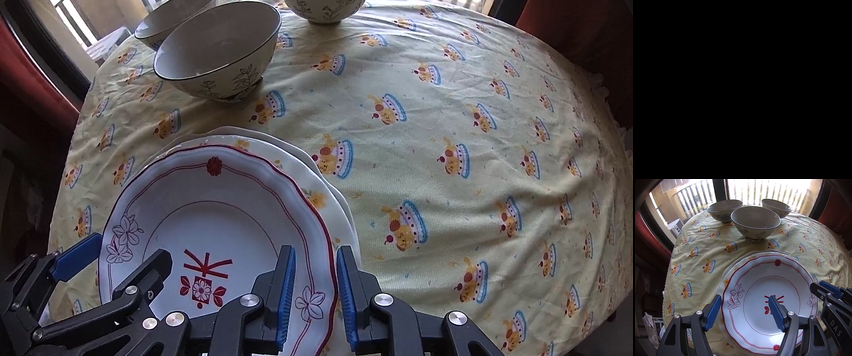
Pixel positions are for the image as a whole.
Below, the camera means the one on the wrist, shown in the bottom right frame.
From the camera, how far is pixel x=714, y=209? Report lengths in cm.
Approximately 22.7 centimeters.
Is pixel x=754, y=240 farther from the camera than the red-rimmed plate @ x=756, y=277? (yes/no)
Yes.
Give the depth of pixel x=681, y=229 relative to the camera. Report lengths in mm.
Approximately 238 millimeters.
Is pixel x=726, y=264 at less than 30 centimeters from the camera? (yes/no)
Yes.
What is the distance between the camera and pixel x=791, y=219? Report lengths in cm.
Approximately 28.5 centimeters.
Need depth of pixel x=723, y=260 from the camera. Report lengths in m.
Approximately 0.200 meters.
